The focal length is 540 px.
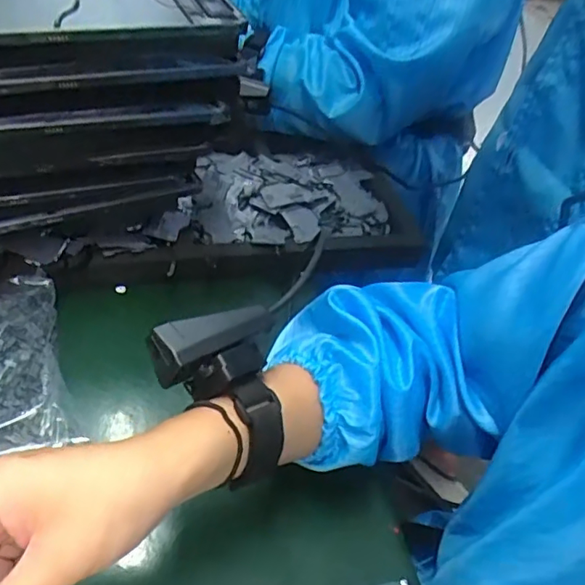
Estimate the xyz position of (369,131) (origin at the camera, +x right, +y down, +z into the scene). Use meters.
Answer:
(0.080, -0.171, 0.626)

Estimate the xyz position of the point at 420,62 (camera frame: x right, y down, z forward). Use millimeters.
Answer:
(122, -221, 582)

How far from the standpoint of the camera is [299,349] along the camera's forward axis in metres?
0.345

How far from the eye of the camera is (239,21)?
1.272 ft

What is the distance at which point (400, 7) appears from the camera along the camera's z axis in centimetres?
56.2

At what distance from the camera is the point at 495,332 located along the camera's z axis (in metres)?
0.317

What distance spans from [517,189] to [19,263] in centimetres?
45.2

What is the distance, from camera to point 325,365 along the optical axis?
32.7 cm

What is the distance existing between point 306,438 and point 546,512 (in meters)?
0.127

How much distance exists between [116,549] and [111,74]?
29.2 centimetres

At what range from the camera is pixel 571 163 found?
1.611 ft

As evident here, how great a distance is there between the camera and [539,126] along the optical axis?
505mm

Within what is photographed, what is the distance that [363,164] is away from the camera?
2.120ft

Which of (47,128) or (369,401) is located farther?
(47,128)

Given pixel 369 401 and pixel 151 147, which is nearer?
pixel 369 401

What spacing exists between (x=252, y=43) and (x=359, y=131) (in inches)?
5.98

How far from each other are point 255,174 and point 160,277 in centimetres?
16.5

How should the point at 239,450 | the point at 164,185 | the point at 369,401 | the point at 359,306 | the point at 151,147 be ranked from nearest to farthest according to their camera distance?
the point at 239,450 < the point at 369,401 < the point at 359,306 < the point at 151,147 < the point at 164,185

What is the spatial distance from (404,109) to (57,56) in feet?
1.367

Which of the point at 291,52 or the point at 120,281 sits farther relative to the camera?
the point at 291,52

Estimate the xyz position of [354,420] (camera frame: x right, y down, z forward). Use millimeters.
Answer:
(36, 76, 316)

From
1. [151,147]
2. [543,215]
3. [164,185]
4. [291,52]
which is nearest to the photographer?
[151,147]

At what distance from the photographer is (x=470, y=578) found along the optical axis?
29.7 cm
